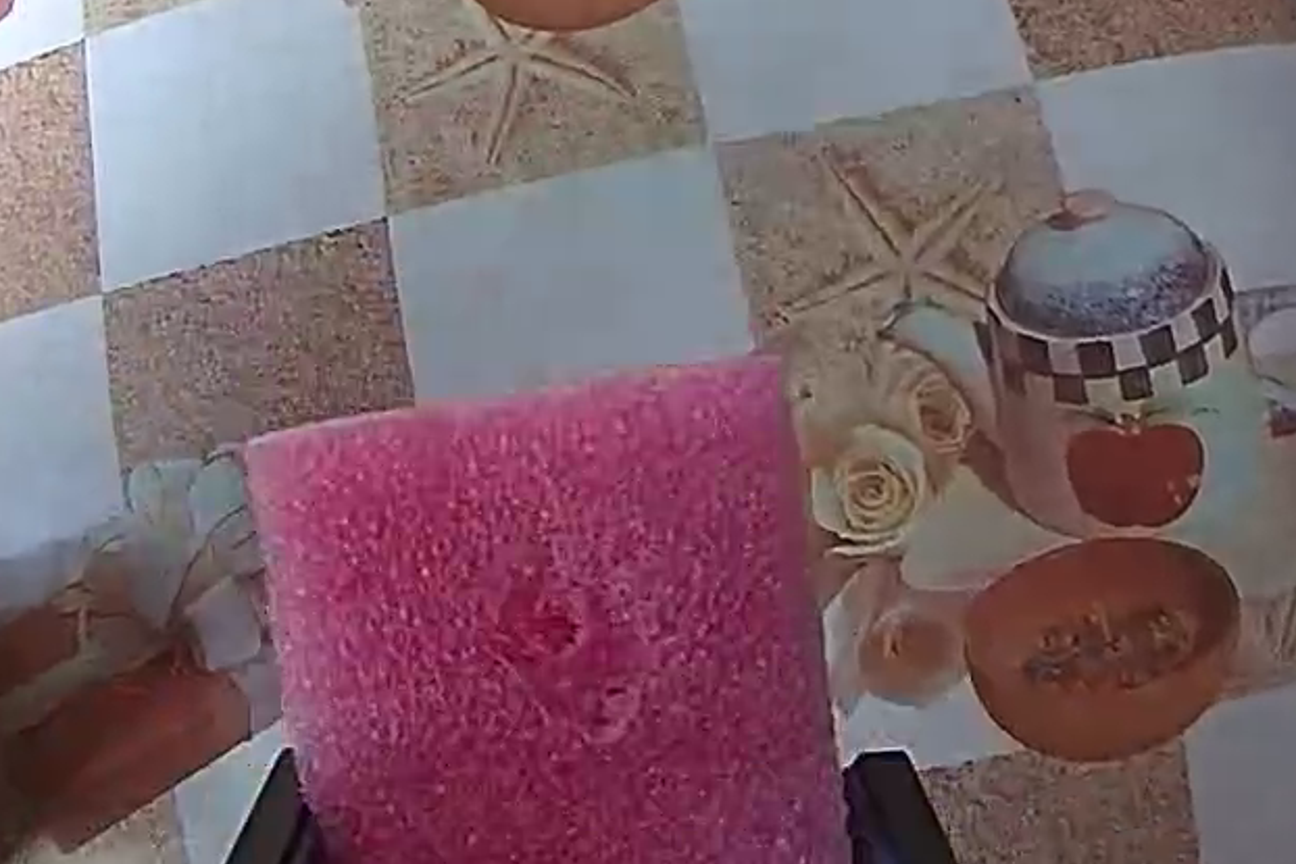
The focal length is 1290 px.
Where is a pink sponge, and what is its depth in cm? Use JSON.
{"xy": [553, 652], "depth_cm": 10.6}
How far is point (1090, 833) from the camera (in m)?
0.221
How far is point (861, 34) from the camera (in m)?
0.244
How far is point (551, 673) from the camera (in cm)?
10.6
